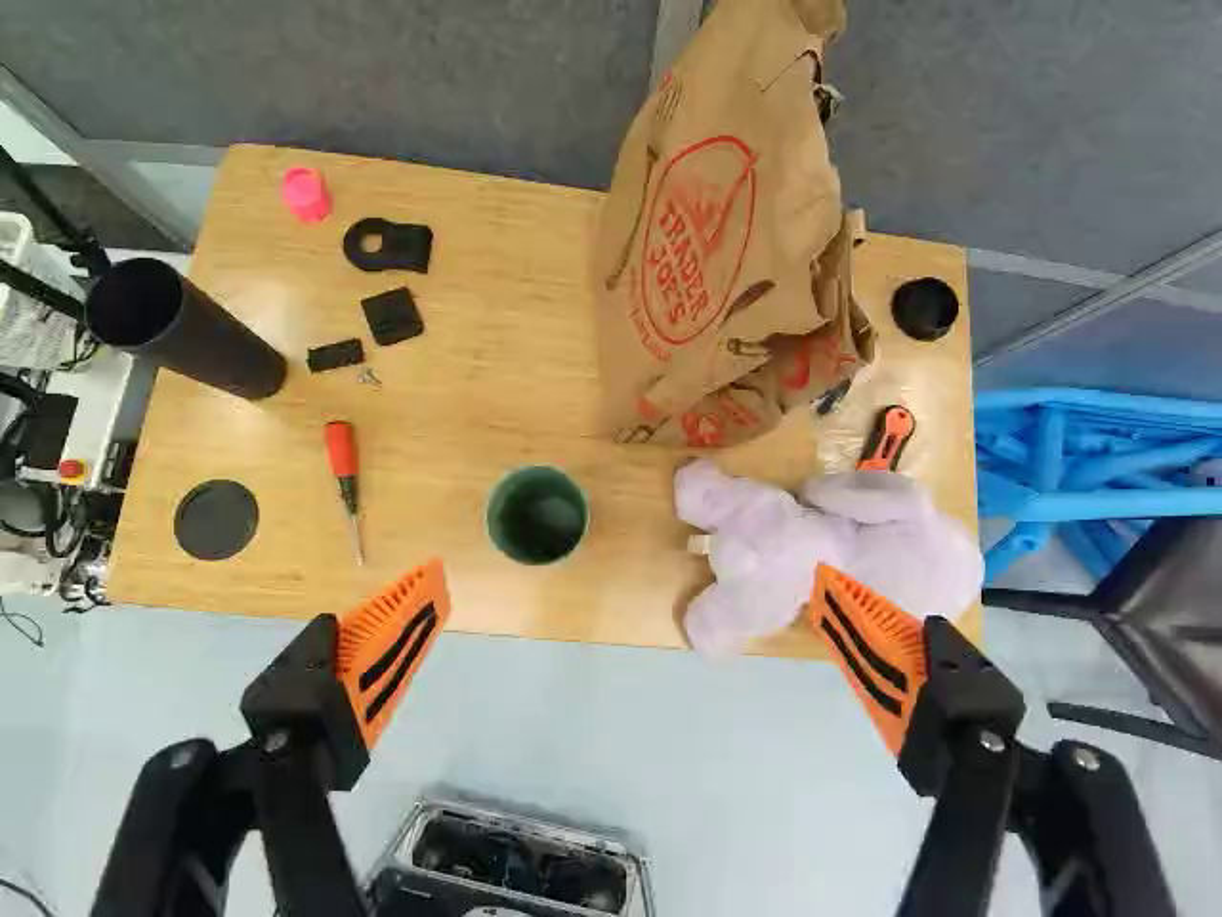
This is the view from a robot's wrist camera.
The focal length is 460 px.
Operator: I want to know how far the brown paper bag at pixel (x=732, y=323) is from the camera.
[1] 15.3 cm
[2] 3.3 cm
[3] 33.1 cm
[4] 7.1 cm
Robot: 3
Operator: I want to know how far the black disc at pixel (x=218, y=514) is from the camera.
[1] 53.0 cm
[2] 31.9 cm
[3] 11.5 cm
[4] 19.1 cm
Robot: 1
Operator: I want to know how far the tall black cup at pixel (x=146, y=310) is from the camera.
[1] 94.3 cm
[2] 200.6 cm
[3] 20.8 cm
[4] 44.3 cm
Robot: 4
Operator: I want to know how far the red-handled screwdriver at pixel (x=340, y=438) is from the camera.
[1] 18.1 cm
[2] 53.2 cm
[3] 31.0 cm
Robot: 2
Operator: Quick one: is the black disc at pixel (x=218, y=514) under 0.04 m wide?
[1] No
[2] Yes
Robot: 1
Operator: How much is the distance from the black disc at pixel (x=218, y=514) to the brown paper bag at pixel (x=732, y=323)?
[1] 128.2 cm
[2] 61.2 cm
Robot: 2
